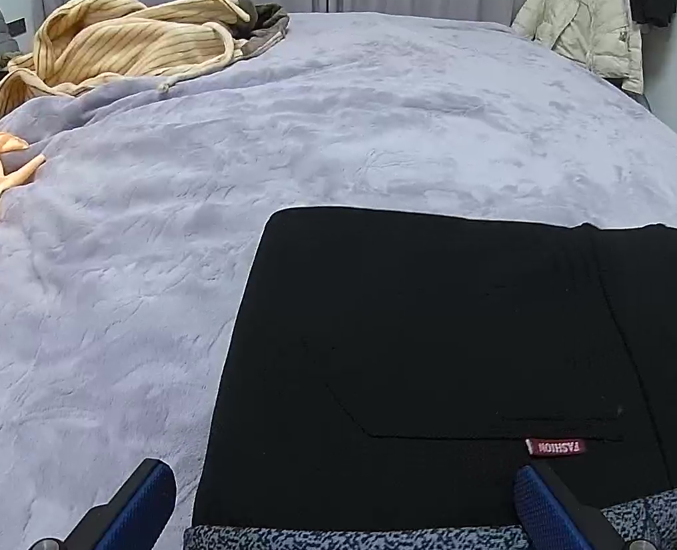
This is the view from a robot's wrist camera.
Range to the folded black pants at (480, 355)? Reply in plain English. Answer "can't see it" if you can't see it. The camera is 13.7 centimeters from the folded black pants at (480, 355).
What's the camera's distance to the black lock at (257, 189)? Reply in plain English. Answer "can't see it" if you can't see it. can't see it
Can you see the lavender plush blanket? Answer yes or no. Yes.
